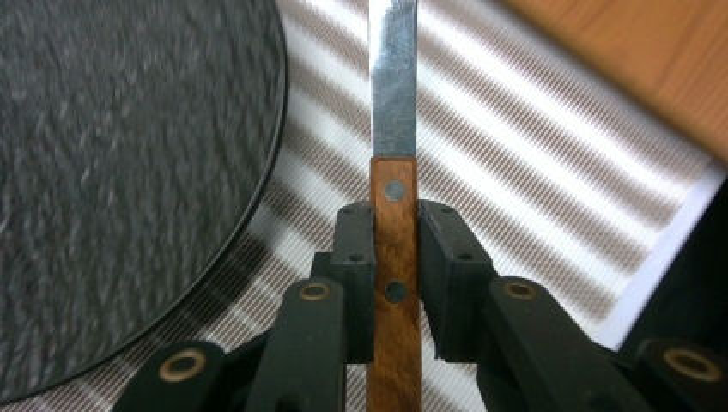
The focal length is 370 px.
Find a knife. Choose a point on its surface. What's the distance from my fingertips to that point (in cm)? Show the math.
Where the fingertips would meet: pixel (396, 230), depth: about 11.4 cm
Knife: pixel (392, 213), depth: about 9.5 cm
Forward = object depth - fingertip depth = 9.5 - 11.4 = -1.9 cm
Right of the fingertips: about -0.2 cm
Down from the fingertips: about -0.6 cm
Total distance = sqrt(forward^2 + right^2 + down^2) = sqrt((-1.9)^2 + (-0.2)^2 + (-0.6)^2) = 2.0 cm
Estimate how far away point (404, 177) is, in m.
0.095
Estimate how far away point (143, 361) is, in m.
0.138
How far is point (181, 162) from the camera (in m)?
0.142
